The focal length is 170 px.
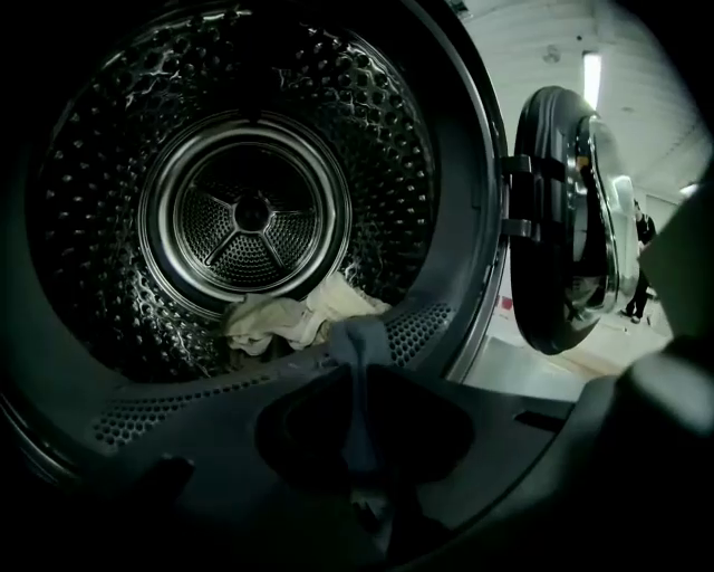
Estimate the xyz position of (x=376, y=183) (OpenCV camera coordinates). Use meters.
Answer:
(0.048, -0.261, 0.393)

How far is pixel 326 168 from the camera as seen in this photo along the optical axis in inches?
16.95

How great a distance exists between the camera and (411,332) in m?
0.145

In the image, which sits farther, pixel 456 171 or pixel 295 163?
pixel 295 163

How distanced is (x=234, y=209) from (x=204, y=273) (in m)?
0.184

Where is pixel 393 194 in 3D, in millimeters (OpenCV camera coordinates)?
(83, -213, 365)

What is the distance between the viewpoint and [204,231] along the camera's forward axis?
33.0cm

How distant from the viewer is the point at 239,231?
14.95 inches

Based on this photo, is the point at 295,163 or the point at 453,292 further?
the point at 295,163

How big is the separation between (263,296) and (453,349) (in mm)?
347

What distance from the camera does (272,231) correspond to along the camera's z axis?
430 mm

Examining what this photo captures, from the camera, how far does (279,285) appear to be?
47.0 centimetres

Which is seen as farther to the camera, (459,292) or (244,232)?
(244,232)

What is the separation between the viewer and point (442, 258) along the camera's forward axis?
7.18 inches

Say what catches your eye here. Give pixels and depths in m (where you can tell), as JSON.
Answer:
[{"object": "grey cloth", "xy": [355, 341]}, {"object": "drum", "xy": [245, 212], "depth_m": 0.376}]

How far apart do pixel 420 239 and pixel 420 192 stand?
9.7 centimetres

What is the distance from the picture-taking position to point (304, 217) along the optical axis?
46.7 centimetres

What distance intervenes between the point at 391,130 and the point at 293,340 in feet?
1.431
